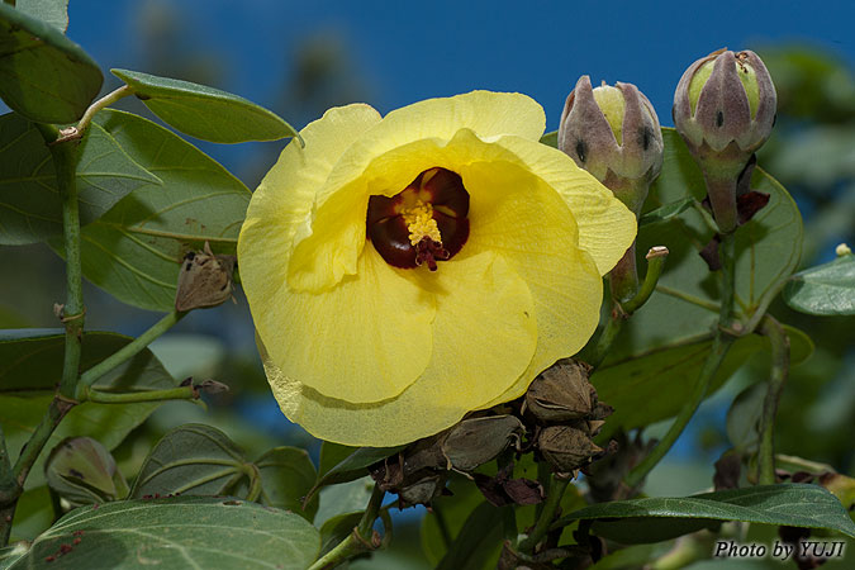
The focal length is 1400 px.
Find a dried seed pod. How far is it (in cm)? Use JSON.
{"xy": [613, 138], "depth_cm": 29.3}
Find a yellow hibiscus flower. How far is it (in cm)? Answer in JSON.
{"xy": [421, 262], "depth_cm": 30.0}
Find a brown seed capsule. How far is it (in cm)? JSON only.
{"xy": [725, 124], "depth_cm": 30.6}
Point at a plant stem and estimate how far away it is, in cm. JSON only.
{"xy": [706, 370], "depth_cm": 32.7}
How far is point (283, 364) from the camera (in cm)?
28.4
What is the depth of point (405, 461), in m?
0.283
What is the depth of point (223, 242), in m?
0.335
